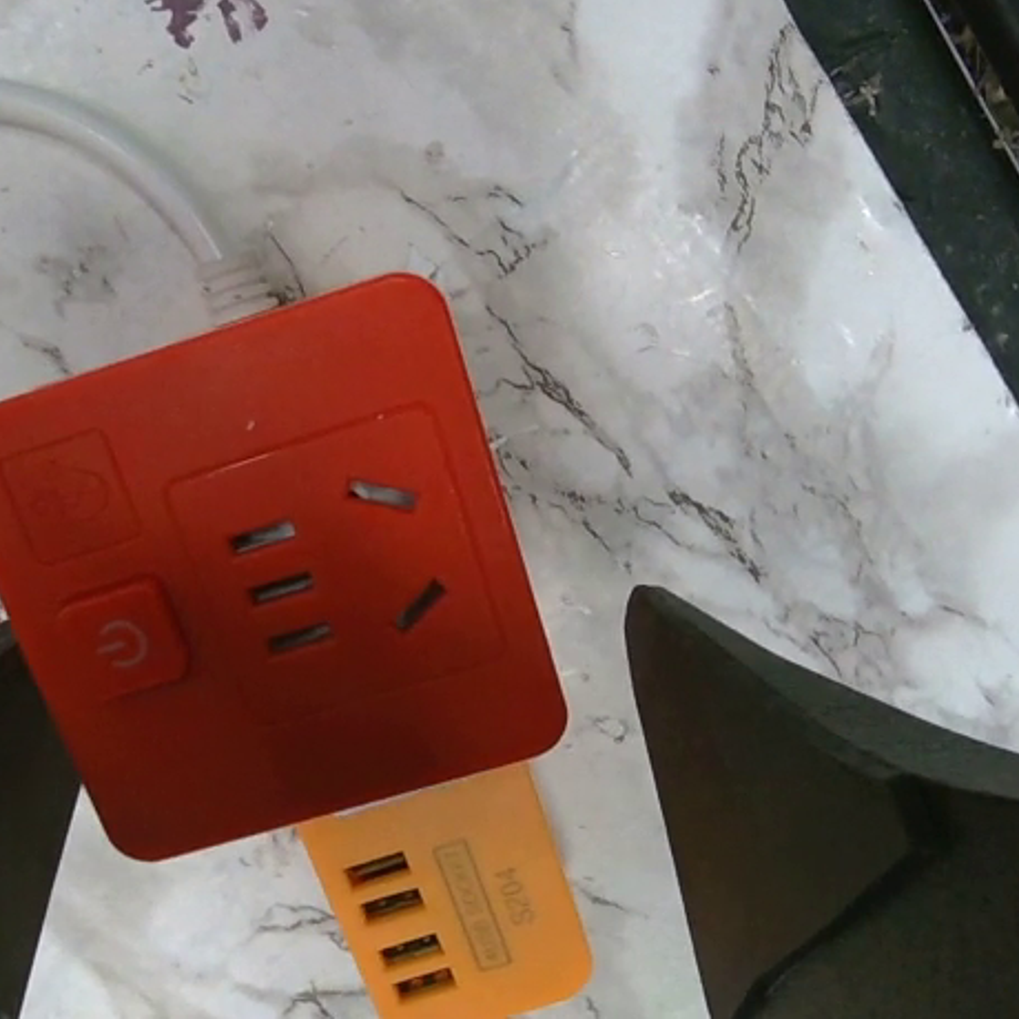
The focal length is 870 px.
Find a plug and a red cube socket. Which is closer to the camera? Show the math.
Plug: pixel (441, 876), depth ≈ 17.7 cm
Red cube socket: pixel (246, 537), depth ≈ 9.7 cm
Depths: 9.7 < 17.7
Answer: red cube socket
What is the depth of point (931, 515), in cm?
19.4
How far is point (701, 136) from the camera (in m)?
0.172
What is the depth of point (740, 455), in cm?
18.9
